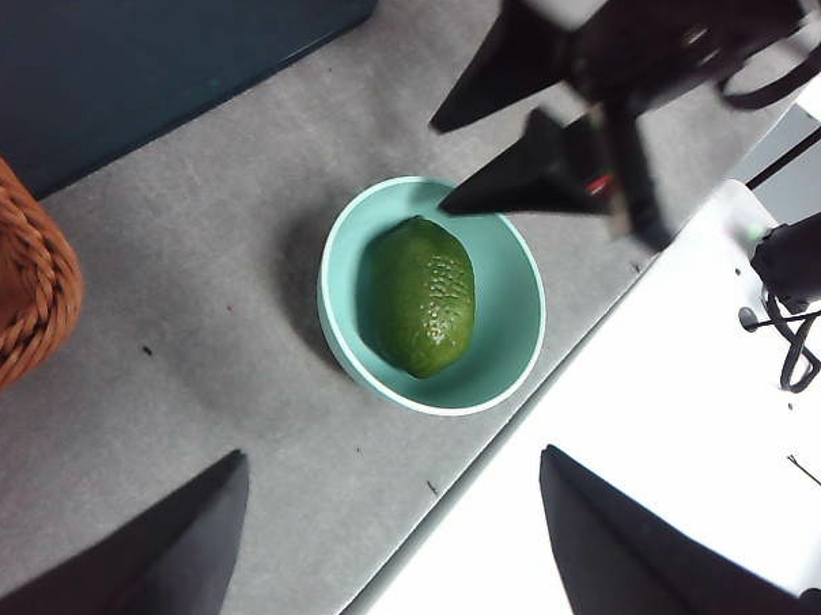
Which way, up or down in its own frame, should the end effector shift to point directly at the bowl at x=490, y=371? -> Down.
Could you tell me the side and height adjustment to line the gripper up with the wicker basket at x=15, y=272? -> Left: 14.2 cm; up: 0.6 cm.
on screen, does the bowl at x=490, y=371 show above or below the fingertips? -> Above.
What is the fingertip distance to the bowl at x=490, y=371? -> 20.1 cm.
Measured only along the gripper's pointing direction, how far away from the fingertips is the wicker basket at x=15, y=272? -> 11.6 cm.
